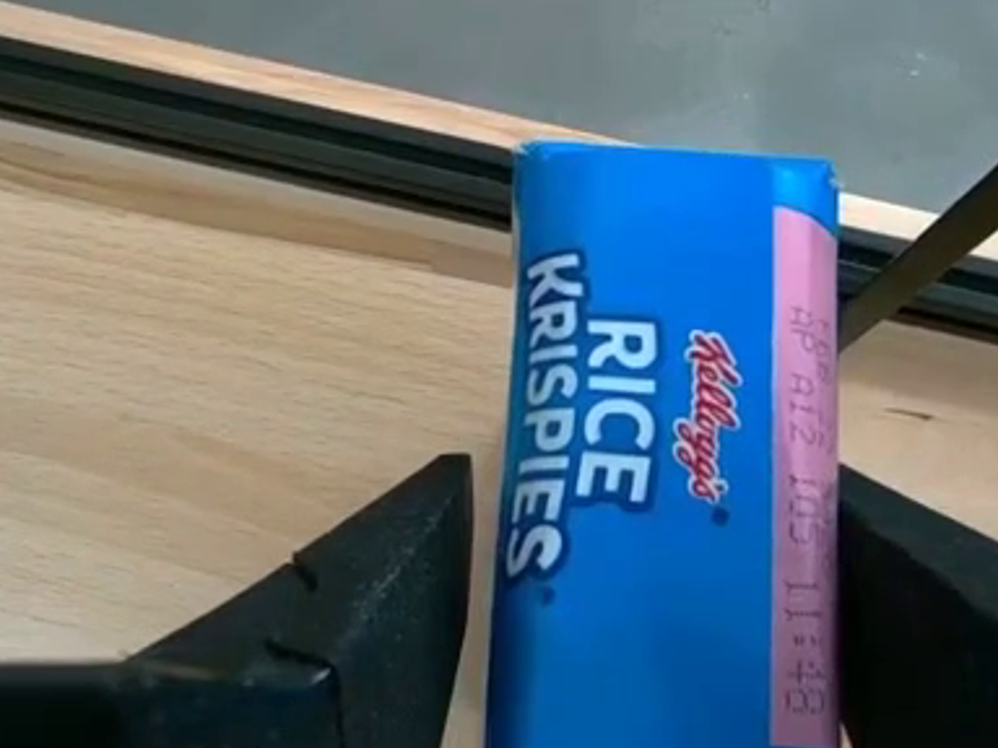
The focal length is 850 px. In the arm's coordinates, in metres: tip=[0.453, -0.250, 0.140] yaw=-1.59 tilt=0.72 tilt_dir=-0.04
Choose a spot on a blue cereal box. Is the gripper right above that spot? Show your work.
Blue cereal box: at (661, 692)
Where the gripper would land: (643, 480)
Error right in the picture ≈ -0.002 m
Error up in the picture ≈ -0.025 m
Picture right, in the arm's axes = (cos(yaw), sin(yaw)) = (cos(-1.59), sin(-1.59)) = (-0.019, -1.000)
Picture up, in the arm's axes = (-sin(yaw), cos(yaw)) = (1.000, -0.019)
Move = error right * picture right + error up * picture up = -0.002 * (-0.019, -1.000) + (-0.025) * (1.000, -0.019) = (-0.025, 0.002) m
Goal = tip + move = (0.453, -0.250) + (-0.025, 0.002) = (0.428, -0.248) m
Length of the move = sqrt((-0.025)^2 + 0.002^2) = 0.025 m
Lined up (within 0.02 m)? 0.025 >= 0.02, so no
